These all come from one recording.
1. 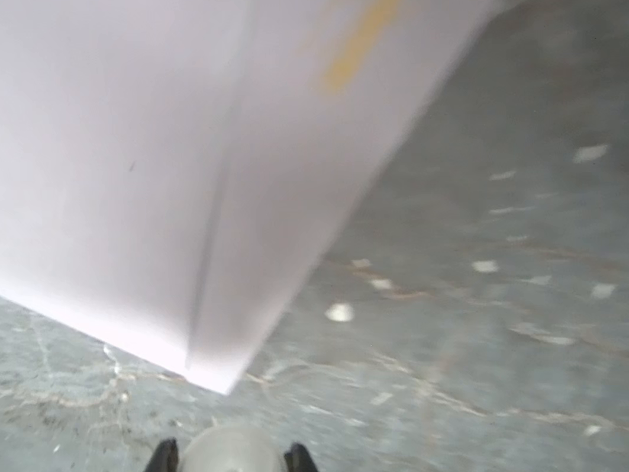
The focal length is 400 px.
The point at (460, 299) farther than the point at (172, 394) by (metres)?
0.028
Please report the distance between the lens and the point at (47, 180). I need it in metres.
0.093
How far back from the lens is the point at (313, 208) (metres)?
0.124
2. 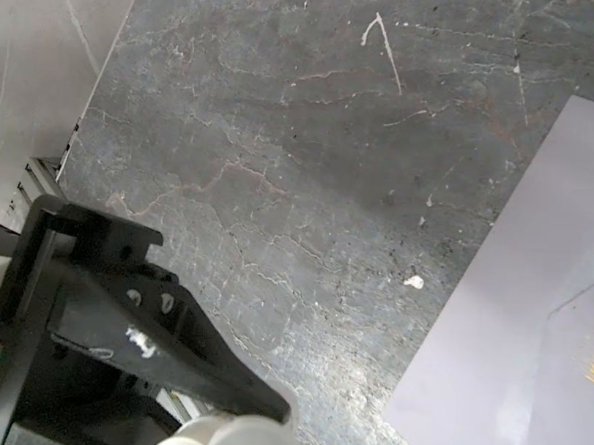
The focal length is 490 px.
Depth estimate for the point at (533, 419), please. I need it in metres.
0.285
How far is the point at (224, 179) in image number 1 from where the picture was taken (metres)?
0.110
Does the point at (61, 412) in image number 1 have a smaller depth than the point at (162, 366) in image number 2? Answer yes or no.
Yes
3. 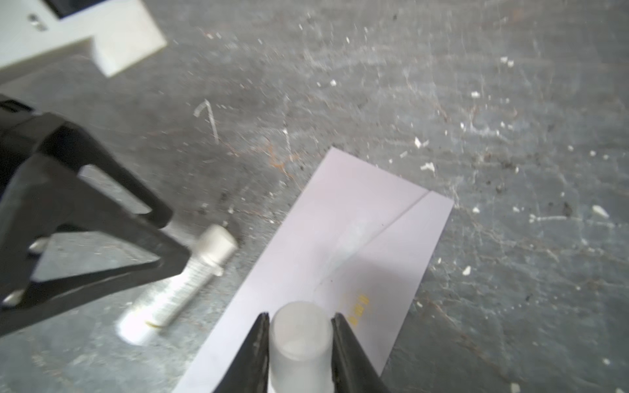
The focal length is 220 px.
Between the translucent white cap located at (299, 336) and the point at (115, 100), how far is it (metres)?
0.381
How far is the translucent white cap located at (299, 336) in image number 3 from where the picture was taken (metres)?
0.080
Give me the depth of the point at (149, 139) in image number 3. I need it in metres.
0.262
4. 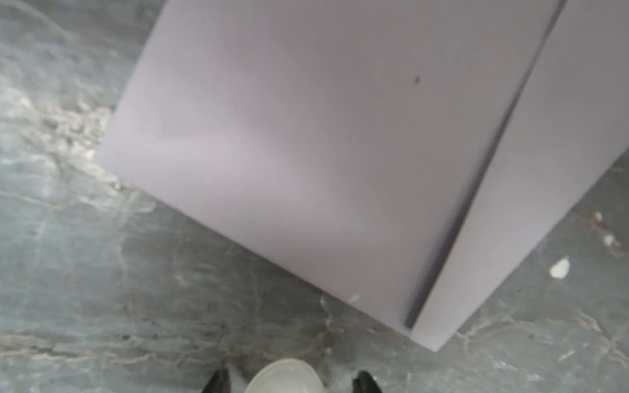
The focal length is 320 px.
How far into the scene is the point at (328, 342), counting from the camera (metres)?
0.098
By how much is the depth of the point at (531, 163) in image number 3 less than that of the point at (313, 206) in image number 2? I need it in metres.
0.216
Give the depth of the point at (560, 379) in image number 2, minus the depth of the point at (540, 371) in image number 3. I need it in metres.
0.152
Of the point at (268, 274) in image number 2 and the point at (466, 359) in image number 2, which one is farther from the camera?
point at (268, 274) in image number 2
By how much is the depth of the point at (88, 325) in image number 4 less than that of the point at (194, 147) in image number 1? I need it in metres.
0.028
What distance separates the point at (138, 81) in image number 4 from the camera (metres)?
0.059
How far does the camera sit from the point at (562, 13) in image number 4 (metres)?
0.073
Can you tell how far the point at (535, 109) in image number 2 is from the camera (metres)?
0.310
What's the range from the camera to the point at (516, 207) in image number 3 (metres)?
0.164
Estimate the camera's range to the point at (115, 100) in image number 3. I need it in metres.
0.305
